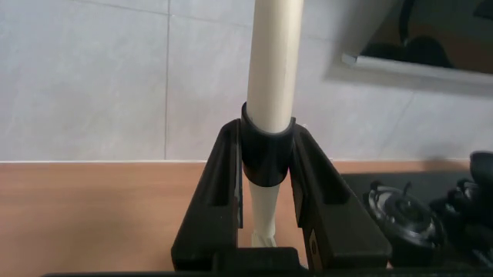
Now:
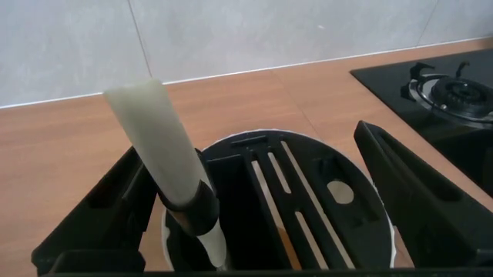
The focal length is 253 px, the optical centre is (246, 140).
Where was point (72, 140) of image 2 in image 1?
[95, 207]
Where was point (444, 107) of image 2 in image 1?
[393, 220]
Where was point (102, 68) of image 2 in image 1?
[127, 143]
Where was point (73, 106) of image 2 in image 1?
[97, 173]
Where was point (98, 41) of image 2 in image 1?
[132, 123]
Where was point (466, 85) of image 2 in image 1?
[409, 203]
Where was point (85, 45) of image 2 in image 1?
[121, 125]
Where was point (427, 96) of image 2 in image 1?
[381, 207]
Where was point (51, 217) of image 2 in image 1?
out of view
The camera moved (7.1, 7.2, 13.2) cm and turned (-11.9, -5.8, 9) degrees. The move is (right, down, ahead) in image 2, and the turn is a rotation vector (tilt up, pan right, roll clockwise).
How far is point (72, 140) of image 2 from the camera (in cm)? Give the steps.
Same point in image 1: (95, 207)
Lens distortion: small
With the camera's turn undone = (95, 207) rotated by (11.9, 5.8, -9) degrees = (140, 170)
Parallax in x = 140 - 72 = 68 px
Pixels from centre = 140 - 246 = -106 px
Depth = (focal length * move right - pixels from centre * move ahead) / parallax = (253 * 7.1 - (-106) * 13.2) / 68 = (1796.3 - (-1399.2)) / 68 = 3195.5 / 68 = 47.0 cm
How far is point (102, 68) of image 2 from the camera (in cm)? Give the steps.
Same point in image 1: (127, 143)
Lens distortion: small
With the camera's turn undone = (127, 143) rotated by (11.9, 5.8, -9) degrees = (154, 107)
Parallax in x = 154 - 102 = 52 px
Pixels from centre = 154 - 246 = -92 px
Depth = (focal length * move right - pixels from centre * move ahead) / parallax = (253 * 7.1 - (-92) * 13.2) / 52 = (1796.3 - (-1214.4)) / 52 = 3010.7 / 52 = 57.9 cm
